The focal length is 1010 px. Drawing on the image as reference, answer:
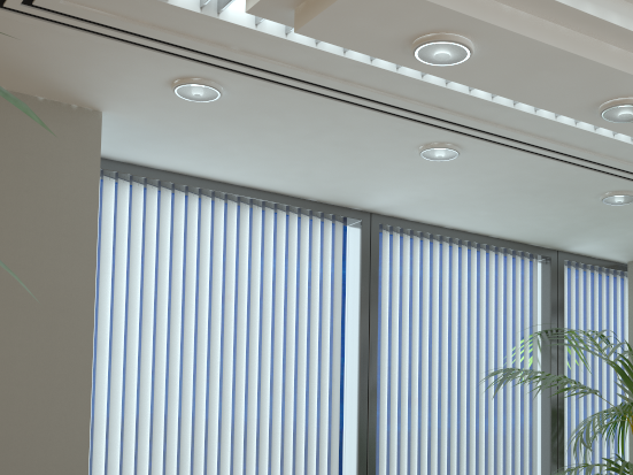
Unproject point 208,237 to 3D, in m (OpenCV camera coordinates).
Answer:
(-0.62, 0.01, 6.05)

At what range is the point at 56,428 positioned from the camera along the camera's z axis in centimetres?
460

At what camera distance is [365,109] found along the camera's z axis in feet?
15.8

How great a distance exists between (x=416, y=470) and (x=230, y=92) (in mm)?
2917

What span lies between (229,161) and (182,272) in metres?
0.71

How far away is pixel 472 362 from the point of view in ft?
22.4

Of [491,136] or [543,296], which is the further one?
[543,296]

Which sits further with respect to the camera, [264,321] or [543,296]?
[543,296]

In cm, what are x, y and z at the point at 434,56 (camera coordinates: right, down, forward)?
(43, -63, 374)

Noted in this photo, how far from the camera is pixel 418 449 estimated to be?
6.53 metres

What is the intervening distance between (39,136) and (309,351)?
2.16 metres

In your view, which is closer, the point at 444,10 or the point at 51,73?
the point at 444,10

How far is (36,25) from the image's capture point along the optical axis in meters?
4.19

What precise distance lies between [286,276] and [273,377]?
0.65m

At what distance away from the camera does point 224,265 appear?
6099 millimetres

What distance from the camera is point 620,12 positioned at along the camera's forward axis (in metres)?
3.72

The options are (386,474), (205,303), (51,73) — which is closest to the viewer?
(51,73)

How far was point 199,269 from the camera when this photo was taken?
5.94 meters

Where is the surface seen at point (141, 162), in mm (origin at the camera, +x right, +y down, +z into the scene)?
(-938, -388, 5755)

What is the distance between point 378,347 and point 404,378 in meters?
0.27

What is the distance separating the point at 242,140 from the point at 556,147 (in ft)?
5.22

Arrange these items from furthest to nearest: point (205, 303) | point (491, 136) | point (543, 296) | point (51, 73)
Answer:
point (543, 296)
point (205, 303)
point (491, 136)
point (51, 73)

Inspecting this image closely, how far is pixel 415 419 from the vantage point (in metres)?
6.51
